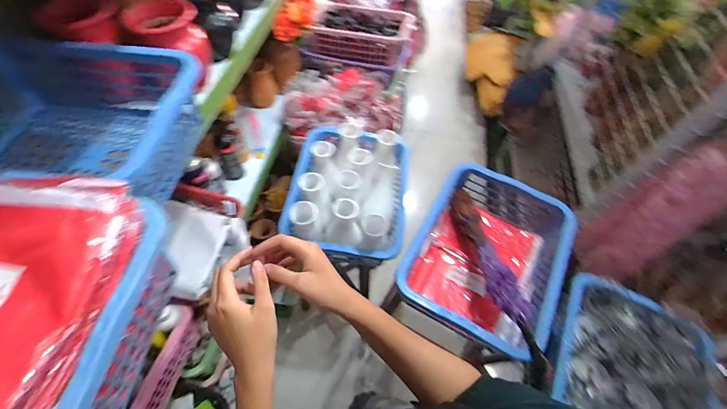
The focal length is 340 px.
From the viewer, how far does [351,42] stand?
132.3 cm

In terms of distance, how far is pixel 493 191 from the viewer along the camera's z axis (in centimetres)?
91.2

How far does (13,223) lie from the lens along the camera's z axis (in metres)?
0.345

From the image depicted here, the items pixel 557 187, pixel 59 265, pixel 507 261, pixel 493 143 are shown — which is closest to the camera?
pixel 59 265

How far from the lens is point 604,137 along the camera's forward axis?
1111 mm

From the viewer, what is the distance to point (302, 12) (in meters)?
1.112

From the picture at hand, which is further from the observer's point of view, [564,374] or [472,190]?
[472,190]

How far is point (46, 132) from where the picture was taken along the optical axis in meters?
0.673

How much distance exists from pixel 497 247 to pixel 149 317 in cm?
78.1

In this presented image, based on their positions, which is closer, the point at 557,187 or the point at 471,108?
the point at 557,187

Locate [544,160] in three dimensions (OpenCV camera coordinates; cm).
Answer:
(83.5, -20.5, 154.8)

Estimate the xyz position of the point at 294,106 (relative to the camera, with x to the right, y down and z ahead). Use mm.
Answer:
(-258, -363, 1250)

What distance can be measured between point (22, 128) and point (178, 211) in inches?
12.48

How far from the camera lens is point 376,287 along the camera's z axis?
127.4cm

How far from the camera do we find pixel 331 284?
399mm

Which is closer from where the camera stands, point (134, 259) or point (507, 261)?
point (134, 259)

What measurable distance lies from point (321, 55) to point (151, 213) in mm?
1115

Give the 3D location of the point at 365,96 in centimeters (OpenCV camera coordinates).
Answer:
(0.8, -42.4, 131.7)

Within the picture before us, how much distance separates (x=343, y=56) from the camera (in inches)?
53.32

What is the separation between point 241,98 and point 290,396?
1250mm

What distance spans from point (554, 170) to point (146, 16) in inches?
58.18

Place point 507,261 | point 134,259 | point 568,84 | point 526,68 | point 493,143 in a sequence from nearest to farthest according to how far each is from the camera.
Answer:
point 134,259 < point 507,261 < point 568,84 < point 526,68 < point 493,143

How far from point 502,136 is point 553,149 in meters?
0.596
